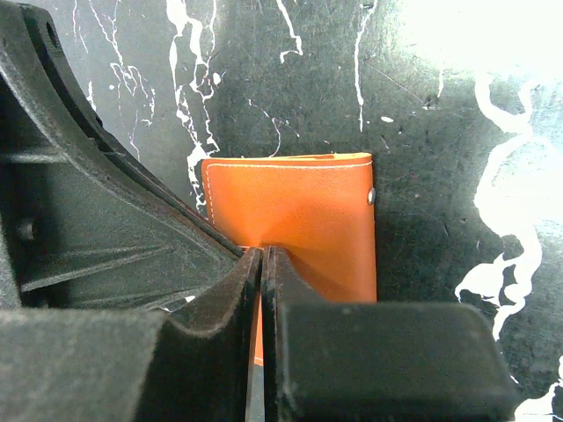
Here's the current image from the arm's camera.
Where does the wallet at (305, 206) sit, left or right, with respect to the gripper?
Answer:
With the gripper as reference, the wallet at (305, 206) sits to the right.
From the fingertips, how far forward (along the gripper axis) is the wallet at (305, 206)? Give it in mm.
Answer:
Only counting the approach direction, the wallet at (305, 206) is forward of the fingertip plane by 8 mm.
